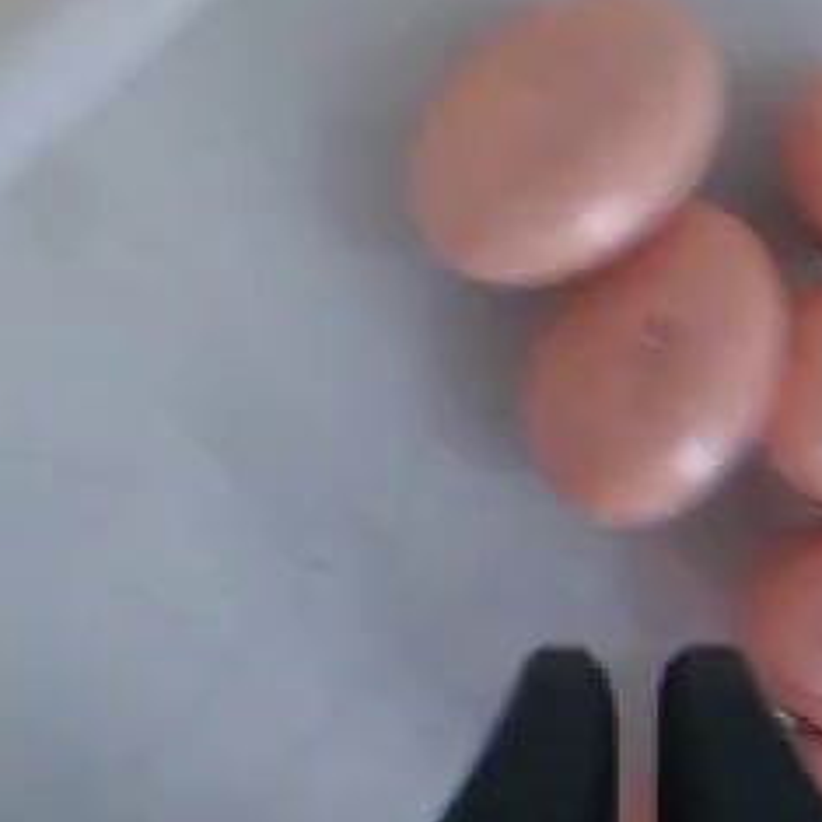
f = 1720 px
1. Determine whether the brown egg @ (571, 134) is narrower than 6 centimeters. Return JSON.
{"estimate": true}
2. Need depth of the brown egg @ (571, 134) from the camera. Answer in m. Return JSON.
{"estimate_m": 0.268}
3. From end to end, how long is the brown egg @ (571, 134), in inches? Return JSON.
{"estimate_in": 2.3}
